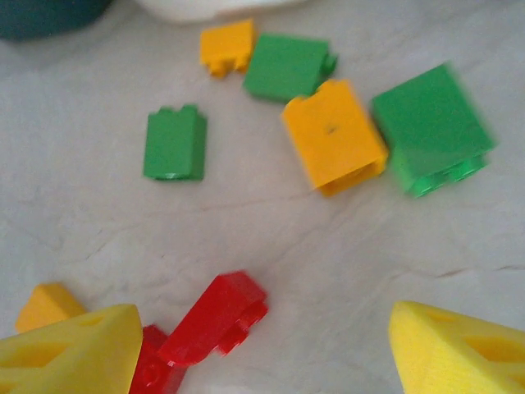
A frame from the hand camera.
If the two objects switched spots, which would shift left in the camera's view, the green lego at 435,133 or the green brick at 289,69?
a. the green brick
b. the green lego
b. the green lego
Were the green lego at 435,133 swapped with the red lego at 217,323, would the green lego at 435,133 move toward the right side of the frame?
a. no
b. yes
a. no
